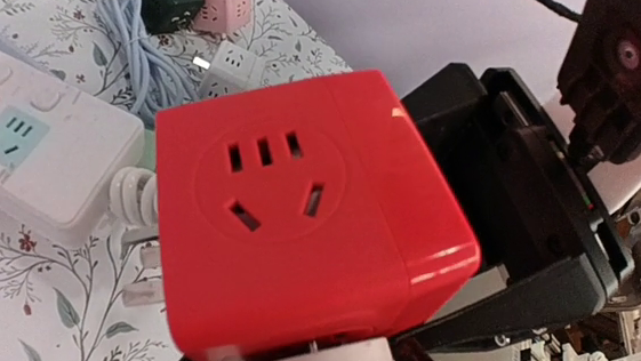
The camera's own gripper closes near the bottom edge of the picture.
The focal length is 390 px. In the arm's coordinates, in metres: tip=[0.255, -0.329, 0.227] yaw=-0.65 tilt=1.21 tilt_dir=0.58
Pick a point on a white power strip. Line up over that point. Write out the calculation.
White power strip: at (35, 145)
Spot straight below the gripper: (306, 359)
Error right in the image: about -0.088 m
Error up in the image: about 0.091 m
Image right, in the arm's axes = (cos(yaw), sin(yaw)) = (cos(-0.65), sin(-0.65)) = (0.796, -0.605)
Image up, in the arm's axes = (-sin(yaw), cos(yaw)) = (0.605, 0.796)
Move = error right * image right + error up * image up = -0.088 * (0.796, -0.605) + 0.091 * (0.605, 0.796) = (-0.015, 0.126) m
Target = tip + move = (0.255, -0.329) + (-0.015, 0.126) = (0.240, -0.203) m
Distance to move = sqrt((-0.015)^2 + 0.126^2) = 0.127 m
Lined up before the move (within 0.02 m)? 0.127 >= 0.02, so no
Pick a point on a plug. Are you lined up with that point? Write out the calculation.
Plug: at (225, 11)
Spot straight below the gripper: (306, 359)
Error right in the image: about 0.018 m, ignoring height (the point only appears left of the landing spot because of the viewpoint)
Error up in the image: about 0.388 m
Image right, in the arm's axes = (cos(yaw), sin(yaw)) = (cos(-0.65), sin(-0.65)) = (0.796, -0.605)
Image up, in the arm's axes = (-sin(yaw), cos(yaw)) = (0.605, 0.796)
Move = error right * image right + error up * image up = 0.018 * (0.796, -0.605) + 0.388 * (0.605, 0.796) = (0.249, 0.298) m
Target = tip + move = (0.255, -0.329) + (0.249, 0.298) = (0.504, -0.031) m
Distance to move = sqrt(0.249^2 + 0.298^2) = 0.388 m
Lined up (within 0.02 m)? 0.388 >= 0.02, so no
